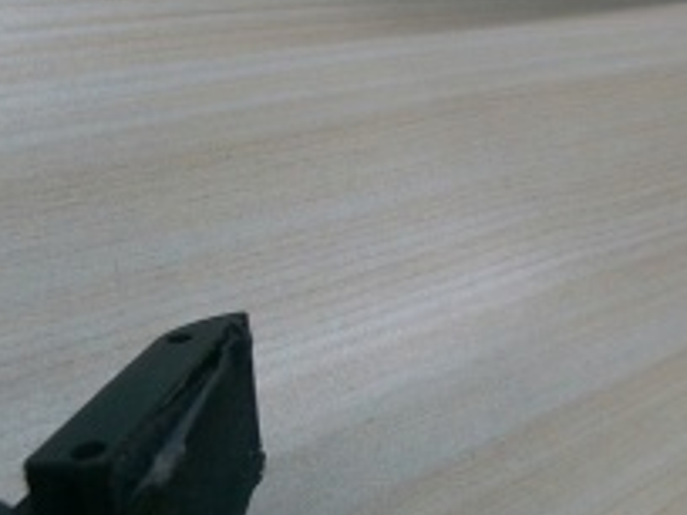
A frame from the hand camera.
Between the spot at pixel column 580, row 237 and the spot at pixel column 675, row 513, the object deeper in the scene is the spot at pixel column 580, row 237.
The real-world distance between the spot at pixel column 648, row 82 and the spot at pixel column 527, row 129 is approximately 5.4 centimeters.
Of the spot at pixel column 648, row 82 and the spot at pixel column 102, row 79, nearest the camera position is the spot at pixel column 102, row 79.
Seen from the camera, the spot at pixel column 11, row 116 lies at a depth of 15.3 centimeters.
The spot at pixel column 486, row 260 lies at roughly 16.3 centimeters from the camera.
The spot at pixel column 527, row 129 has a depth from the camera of 18.8 centimeters.
